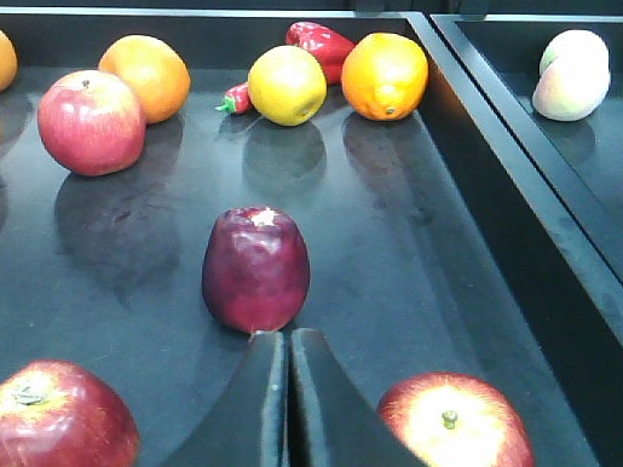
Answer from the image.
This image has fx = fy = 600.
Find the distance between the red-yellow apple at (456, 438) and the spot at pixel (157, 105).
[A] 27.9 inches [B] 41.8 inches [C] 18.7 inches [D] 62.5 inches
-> C
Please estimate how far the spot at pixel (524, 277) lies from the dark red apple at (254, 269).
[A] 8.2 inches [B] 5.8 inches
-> A
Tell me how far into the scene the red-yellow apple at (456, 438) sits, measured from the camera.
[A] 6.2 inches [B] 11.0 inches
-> B
